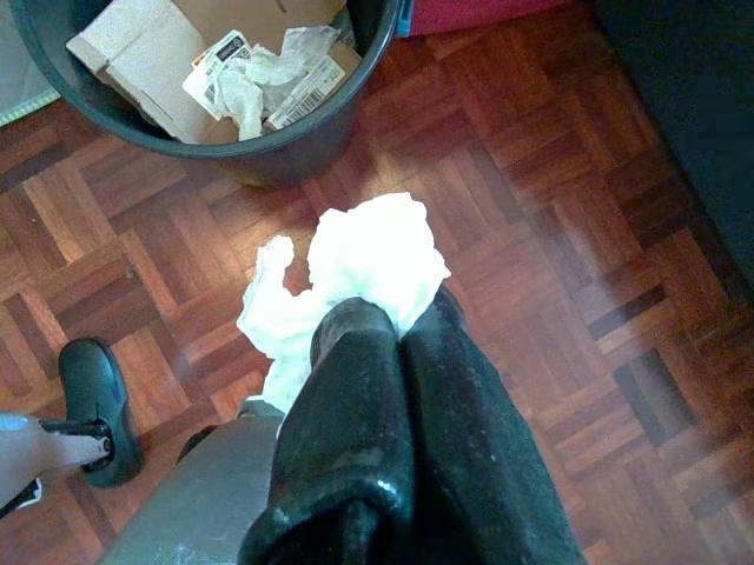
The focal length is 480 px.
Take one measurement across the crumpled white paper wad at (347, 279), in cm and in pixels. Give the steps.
Real span ≈ 4.7 cm
Edges: (252, 343), (429, 226)
Apparent span = √((429 - 252)² + (343 - 226)²) = 212 px
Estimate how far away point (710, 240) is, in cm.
66.7
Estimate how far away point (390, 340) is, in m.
0.071
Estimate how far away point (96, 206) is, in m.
0.626
